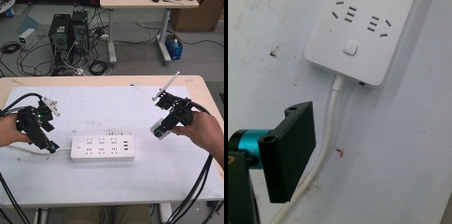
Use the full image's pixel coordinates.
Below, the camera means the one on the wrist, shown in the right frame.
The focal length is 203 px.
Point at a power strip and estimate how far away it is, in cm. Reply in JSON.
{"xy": [360, 37], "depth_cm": 20.7}
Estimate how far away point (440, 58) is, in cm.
24.4
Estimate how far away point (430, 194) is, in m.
0.244
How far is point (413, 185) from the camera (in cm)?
24.2
